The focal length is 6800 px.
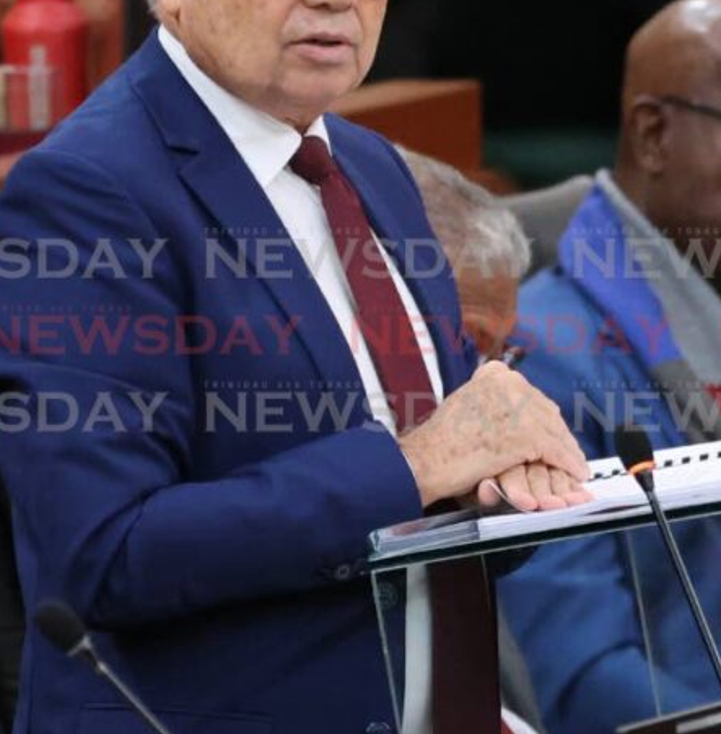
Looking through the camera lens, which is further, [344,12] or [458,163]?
[458,163]

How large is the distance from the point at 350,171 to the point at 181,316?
0.38 m

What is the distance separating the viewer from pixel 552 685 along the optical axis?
437 cm

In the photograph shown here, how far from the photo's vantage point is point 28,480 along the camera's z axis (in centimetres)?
414

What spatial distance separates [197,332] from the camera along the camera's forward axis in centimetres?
417

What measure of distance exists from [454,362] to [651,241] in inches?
51.6

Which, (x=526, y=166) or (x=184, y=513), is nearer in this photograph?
(x=184, y=513)

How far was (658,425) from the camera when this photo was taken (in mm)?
5571

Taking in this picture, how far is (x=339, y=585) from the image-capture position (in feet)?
13.9

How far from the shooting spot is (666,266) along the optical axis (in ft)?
19.2

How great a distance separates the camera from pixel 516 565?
417 cm

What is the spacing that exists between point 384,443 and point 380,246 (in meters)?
0.35

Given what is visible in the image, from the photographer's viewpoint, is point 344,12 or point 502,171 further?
point 502,171

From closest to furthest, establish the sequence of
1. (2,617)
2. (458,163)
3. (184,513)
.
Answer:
(184,513)
(2,617)
(458,163)

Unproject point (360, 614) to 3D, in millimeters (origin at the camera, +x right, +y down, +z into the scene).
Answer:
(0, 155, 4260)

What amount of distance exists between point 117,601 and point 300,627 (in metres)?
0.18

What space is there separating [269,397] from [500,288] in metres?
0.86

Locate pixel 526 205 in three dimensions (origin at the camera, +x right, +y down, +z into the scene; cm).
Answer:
(15, -15, 634)

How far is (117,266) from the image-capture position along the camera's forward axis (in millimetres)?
4158

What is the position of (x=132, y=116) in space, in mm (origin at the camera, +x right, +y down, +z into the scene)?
(-144, -159, 4304)

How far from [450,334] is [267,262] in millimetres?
308

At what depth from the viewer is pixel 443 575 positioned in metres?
4.10

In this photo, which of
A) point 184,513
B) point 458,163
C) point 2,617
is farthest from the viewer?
point 458,163
